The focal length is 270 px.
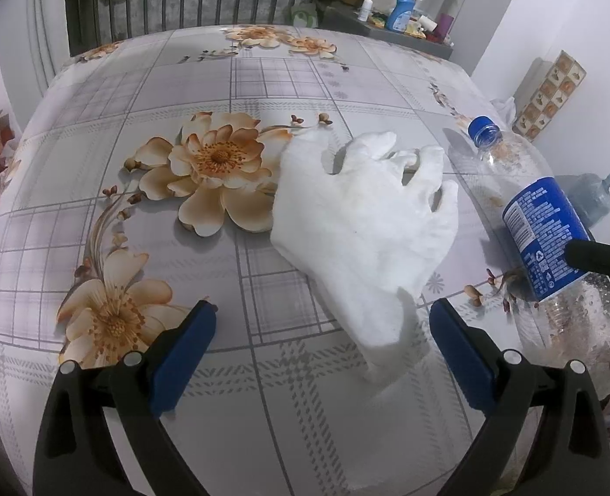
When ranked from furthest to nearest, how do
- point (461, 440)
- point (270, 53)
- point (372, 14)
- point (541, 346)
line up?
point (372, 14) > point (270, 53) > point (541, 346) > point (461, 440)

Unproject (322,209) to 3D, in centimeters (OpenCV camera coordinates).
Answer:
(0.9, -2.0, 14.1)

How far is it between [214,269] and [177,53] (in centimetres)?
29.4

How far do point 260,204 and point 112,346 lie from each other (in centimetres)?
11.5

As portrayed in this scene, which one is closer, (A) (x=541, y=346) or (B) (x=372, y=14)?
(A) (x=541, y=346)

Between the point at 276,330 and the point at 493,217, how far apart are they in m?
0.195

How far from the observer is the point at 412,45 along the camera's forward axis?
0.808 meters

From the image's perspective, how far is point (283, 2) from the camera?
57.46 inches

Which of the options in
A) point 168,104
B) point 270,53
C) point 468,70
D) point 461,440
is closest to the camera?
point 461,440

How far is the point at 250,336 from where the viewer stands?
0.386 feet

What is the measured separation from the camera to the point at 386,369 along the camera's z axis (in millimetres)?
118

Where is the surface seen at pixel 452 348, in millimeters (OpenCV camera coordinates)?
(54, 39, 85)

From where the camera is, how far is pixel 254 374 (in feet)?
0.358

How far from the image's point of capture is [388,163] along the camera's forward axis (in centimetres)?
17.1

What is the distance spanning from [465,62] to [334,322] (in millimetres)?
1475

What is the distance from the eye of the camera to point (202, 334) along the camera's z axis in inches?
3.86

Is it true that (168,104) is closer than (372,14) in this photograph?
Yes

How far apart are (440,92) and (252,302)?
0.370m

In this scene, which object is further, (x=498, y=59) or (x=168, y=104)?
(x=498, y=59)

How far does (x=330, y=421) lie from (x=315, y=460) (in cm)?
2.1

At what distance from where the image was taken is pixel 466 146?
236 millimetres

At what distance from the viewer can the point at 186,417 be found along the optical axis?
93 mm

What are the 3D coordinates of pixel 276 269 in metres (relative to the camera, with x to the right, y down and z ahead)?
(-0.015, 0.011, 0.137)
